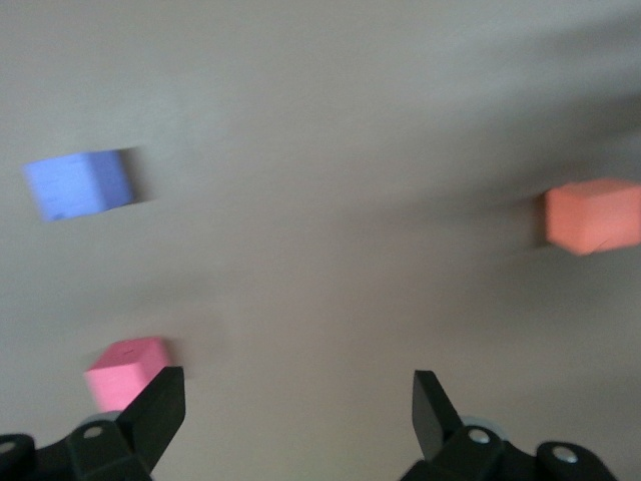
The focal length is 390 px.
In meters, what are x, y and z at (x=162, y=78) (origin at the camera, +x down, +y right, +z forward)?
(-0.173, -0.167, 0.401)

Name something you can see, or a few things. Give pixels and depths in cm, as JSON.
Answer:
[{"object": "pinkish-red cube", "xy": [125, 371], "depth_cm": 43.7}]

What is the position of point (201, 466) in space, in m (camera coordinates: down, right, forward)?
(0.318, -0.175, 0.552)

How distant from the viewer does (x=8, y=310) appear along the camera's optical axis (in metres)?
0.480

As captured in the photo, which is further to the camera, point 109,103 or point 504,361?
point 504,361

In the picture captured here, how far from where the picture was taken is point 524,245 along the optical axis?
0.455 metres

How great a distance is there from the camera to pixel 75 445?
10.2 cm

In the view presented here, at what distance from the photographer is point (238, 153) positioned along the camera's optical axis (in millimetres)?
424

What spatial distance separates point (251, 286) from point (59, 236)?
0.232m

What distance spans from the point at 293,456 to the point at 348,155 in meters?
0.421

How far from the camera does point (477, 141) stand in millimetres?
420

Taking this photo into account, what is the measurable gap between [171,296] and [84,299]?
10.9 centimetres

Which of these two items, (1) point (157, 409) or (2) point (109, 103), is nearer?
(1) point (157, 409)

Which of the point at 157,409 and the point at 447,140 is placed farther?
the point at 447,140

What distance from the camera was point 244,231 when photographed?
45.0cm

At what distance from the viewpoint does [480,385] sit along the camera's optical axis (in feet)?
1.678

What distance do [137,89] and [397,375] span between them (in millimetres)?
454

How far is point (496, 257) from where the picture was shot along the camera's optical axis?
0.459m
